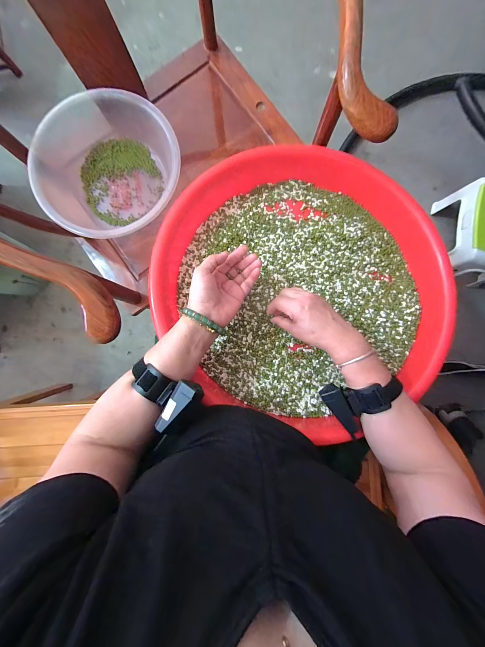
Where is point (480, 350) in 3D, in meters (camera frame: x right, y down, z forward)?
(1.040, 0.120, 1.073)

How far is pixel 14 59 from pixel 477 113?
1872 mm

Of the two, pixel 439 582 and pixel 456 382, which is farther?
pixel 456 382

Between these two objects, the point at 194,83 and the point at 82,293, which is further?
the point at 194,83

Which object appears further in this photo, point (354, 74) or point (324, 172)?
point (324, 172)

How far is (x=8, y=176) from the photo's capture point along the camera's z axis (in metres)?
1.004

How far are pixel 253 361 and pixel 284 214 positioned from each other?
30.3 cm

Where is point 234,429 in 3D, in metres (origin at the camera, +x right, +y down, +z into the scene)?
(-0.011, 0.136, 0.313)

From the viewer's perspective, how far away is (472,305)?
43.67 inches

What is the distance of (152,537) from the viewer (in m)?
0.166

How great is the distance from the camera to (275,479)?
234mm

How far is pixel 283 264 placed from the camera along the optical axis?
1.537 feet

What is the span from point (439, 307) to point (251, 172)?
432mm

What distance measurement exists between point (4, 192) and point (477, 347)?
6.814 feet

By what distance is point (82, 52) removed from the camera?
1.555 ft

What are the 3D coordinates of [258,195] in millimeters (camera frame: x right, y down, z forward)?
(32, -263, 506)

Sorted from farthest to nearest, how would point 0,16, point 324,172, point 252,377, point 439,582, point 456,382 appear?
point 0,16
point 456,382
point 324,172
point 252,377
point 439,582

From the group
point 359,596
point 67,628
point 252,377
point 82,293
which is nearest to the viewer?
point 67,628

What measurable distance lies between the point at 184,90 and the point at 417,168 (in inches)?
38.47

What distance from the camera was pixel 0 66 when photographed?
93.7 cm

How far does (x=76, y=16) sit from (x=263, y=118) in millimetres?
384

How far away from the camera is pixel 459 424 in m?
0.822

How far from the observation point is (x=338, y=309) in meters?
0.463
